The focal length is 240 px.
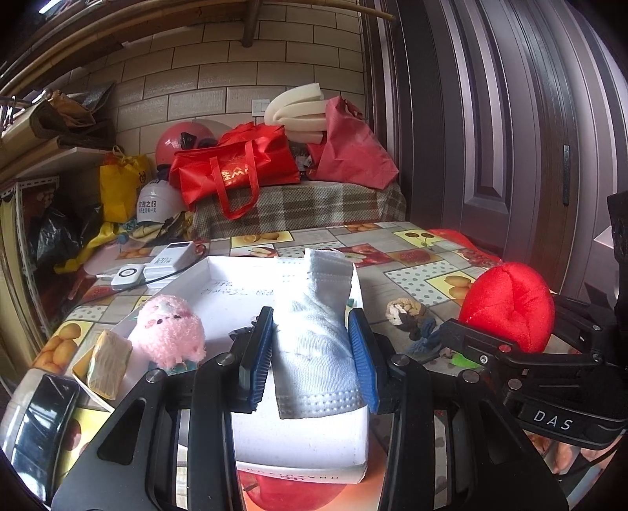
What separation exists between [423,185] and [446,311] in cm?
68.8

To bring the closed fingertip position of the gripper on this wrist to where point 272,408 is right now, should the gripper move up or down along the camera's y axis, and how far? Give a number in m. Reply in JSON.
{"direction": "down", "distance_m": 0.088}

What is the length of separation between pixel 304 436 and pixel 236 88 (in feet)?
3.890

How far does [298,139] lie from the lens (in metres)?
0.831

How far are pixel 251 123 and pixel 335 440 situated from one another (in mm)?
862

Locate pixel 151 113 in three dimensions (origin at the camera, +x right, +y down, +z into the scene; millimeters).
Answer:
(-720, -646, 771)

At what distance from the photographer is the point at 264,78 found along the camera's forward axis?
2.870 feet

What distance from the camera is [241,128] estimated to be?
0.712 meters

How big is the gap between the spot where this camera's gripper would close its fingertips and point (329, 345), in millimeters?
36

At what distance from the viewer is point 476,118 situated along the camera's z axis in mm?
618

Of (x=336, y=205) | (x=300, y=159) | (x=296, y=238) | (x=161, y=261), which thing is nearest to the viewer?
(x=161, y=261)

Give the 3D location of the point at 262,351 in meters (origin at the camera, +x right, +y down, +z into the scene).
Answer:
(-0.018, 0.036, 0.085)

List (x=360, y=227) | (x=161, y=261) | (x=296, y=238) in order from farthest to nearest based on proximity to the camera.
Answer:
(x=360, y=227) > (x=296, y=238) > (x=161, y=261)

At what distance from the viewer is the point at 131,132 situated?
2.511 ft

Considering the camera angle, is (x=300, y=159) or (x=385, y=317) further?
(x=300, y=159)

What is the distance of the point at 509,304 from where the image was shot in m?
0.103

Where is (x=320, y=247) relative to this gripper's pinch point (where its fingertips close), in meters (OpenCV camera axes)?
(0.022, -0.058, 0.428)

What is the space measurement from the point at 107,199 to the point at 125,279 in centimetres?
53.0

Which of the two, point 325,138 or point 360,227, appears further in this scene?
point 325,138

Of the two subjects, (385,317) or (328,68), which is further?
(328,68)

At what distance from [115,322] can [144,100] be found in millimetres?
1054

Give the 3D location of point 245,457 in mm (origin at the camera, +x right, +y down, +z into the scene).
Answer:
(-46, 140, 121)

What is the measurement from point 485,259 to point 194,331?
1.851ft

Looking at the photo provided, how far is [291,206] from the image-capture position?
761 mm

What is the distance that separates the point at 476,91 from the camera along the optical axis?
22.43 inches

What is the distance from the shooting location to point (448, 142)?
2.585 ft

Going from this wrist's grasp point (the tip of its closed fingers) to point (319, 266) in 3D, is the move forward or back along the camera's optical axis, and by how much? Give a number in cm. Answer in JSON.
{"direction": "back", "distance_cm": 2.1}
